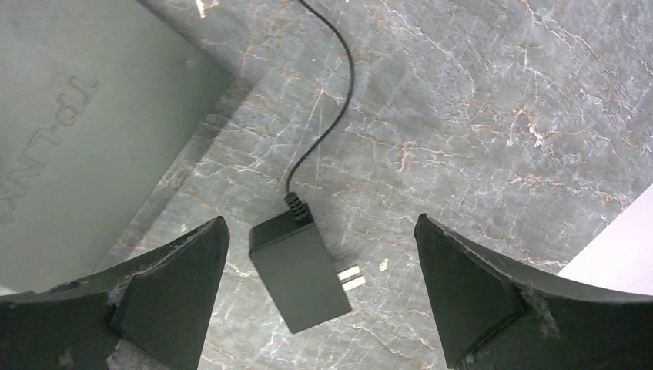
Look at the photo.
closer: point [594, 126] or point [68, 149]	point [68, 149]
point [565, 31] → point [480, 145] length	0.093 meters
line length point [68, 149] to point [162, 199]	0.055 meters
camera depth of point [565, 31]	0.225 meters
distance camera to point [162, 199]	0.200 meters
